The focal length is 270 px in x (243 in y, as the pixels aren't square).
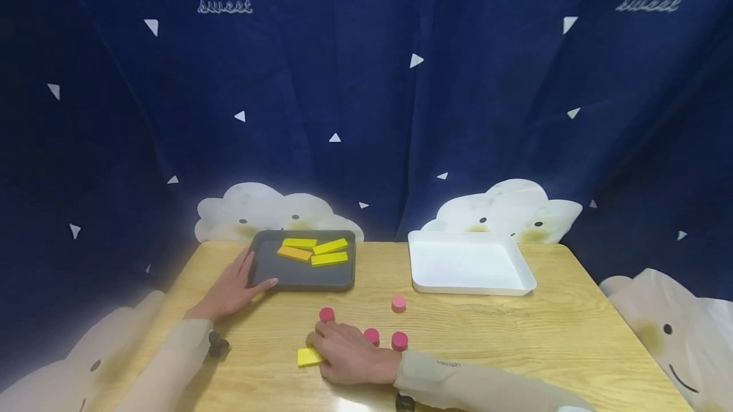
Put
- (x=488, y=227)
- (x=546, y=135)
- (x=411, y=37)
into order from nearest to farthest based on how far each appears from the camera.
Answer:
(x=411, y=37) < (x=546, y=135) < (x=488, y=227)

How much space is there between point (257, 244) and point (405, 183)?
43.4 cm

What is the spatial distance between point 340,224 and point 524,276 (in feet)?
1.482

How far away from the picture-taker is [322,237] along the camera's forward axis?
755 millimetres

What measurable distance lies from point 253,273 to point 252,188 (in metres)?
0.235

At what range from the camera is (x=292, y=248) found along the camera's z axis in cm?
70.6

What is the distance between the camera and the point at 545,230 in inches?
27.39

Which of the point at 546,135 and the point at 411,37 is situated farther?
the point at 546,135

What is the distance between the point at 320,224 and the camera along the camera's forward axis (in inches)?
28.43

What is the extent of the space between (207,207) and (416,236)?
0.536 meters

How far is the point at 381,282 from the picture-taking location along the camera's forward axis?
0.638 meters

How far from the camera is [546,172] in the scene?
59.9 cm

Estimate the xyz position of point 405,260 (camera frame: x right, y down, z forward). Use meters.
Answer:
(0.105, 0.152, 0.686)

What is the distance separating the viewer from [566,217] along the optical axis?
66.2 centimetres

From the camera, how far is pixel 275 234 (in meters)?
0.750

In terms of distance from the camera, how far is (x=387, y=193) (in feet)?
2.129

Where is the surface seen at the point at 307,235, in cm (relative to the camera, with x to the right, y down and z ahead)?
(-15.3, 9.0, 75.1)

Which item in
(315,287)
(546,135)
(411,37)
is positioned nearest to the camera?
(411,37)

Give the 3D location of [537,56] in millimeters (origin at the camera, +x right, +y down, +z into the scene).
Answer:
(276, -262, 434)

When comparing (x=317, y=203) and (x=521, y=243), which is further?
(x=521, y=243)

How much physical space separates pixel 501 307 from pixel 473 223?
22.3 centimetres

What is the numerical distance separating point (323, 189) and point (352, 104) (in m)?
0.229

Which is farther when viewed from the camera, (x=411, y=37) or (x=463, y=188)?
(x=463, y=188)
